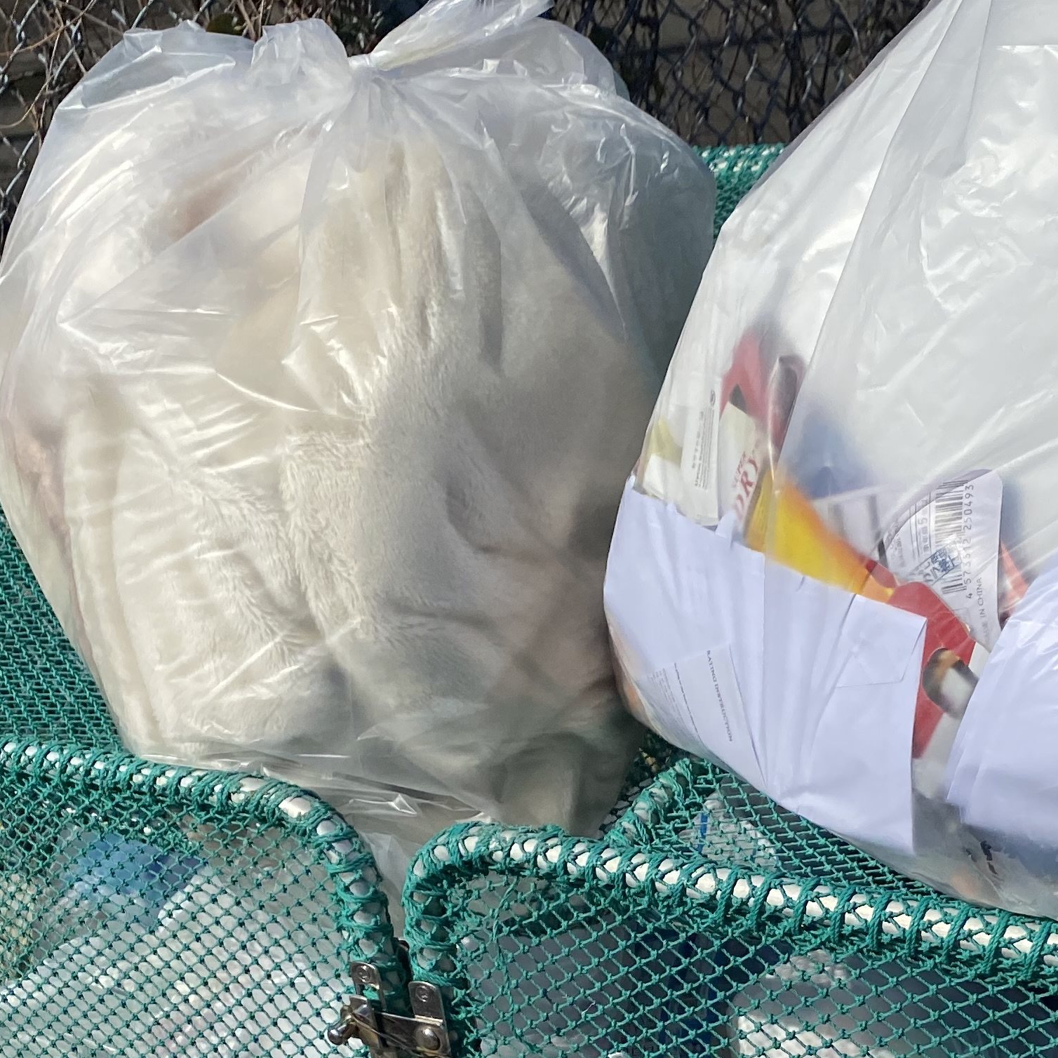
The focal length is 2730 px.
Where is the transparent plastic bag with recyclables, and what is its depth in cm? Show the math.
Position in the image: (352, 400)
Edges: (326, 27), (386, 867)
Apparent span = sqrt((386 - 326)**2 + (867 - 27)**2) = 842 px
True span ~ 45.0 cm
Depth = focal length * true span / apparent span = 2730 * 45.0 / 842 = 145.9 cm
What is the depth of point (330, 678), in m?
1.44
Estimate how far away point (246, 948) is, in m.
1.40
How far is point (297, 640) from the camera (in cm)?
143.9
